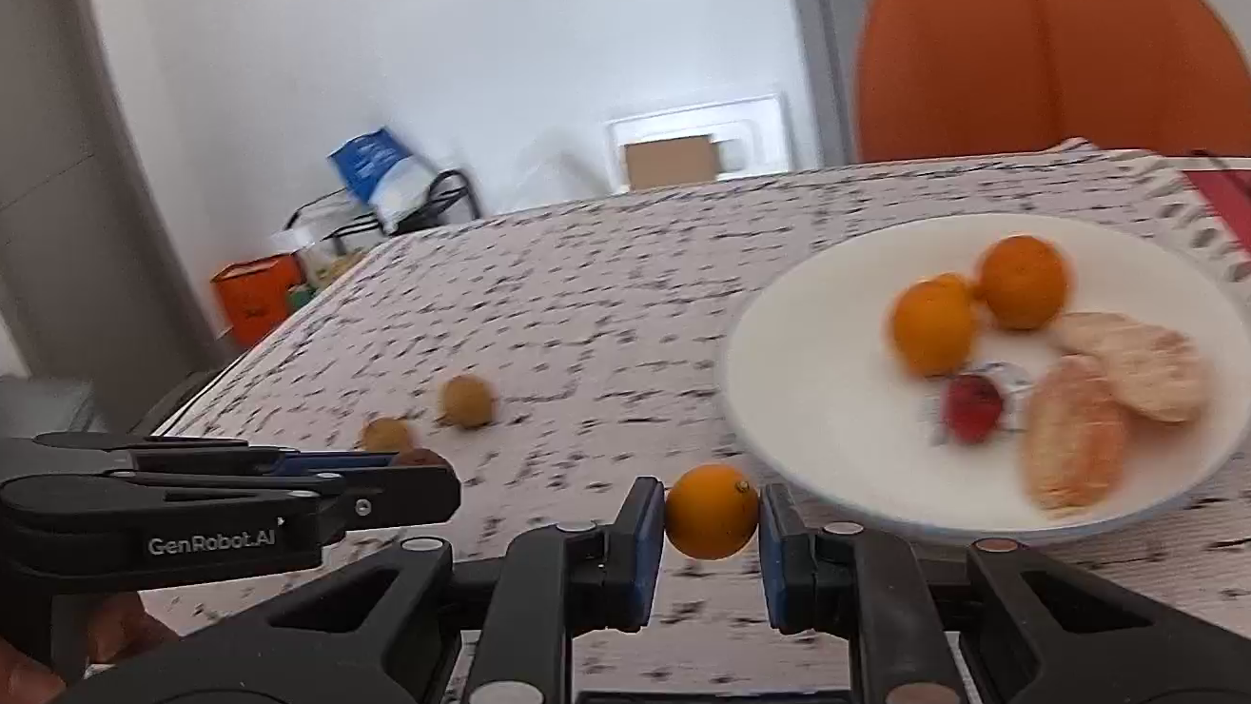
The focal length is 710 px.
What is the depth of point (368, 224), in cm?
196.0
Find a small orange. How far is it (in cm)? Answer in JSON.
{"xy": [1021, 279], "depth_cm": 28.1}
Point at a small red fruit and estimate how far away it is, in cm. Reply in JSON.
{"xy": [973, 403], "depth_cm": 24.0}
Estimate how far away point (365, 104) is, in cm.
192.4
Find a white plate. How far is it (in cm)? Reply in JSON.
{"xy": [820, 400], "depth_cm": 28.1}
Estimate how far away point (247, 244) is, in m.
2.288
